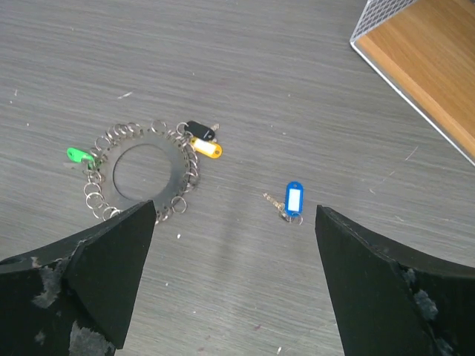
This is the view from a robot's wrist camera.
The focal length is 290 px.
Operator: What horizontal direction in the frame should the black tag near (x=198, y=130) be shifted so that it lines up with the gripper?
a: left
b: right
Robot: b
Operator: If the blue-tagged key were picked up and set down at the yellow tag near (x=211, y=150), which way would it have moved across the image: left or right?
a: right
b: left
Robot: b
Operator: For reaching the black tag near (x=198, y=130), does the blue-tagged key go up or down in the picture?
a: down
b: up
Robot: b
